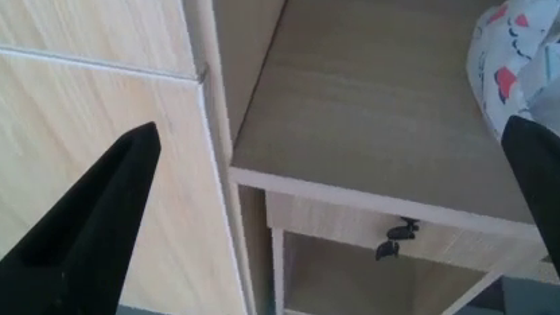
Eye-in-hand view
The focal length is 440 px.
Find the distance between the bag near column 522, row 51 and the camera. 35.7cm
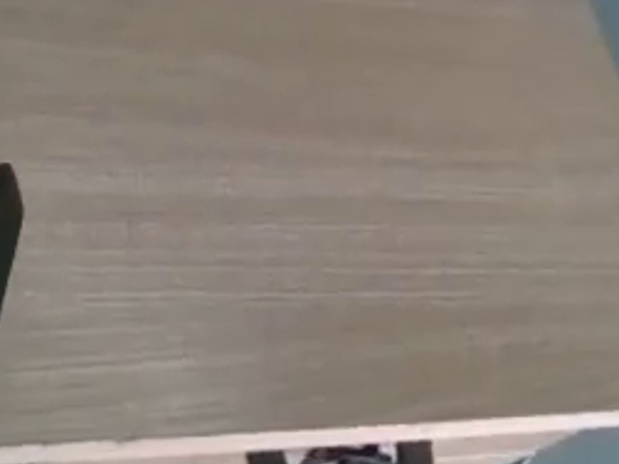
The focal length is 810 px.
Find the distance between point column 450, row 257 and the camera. 42.6cm
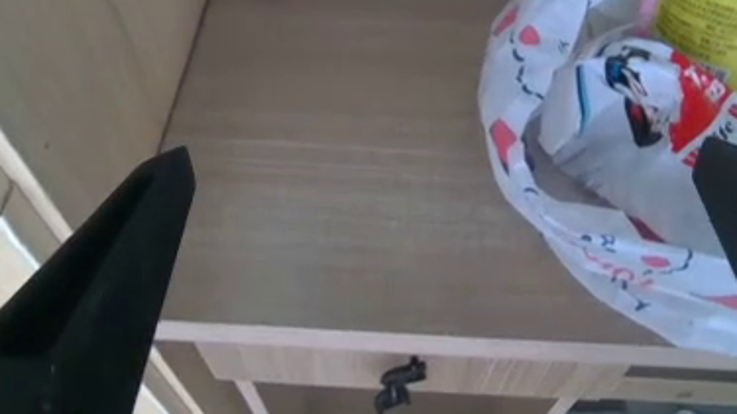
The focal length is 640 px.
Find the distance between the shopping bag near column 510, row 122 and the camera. 31.9cm
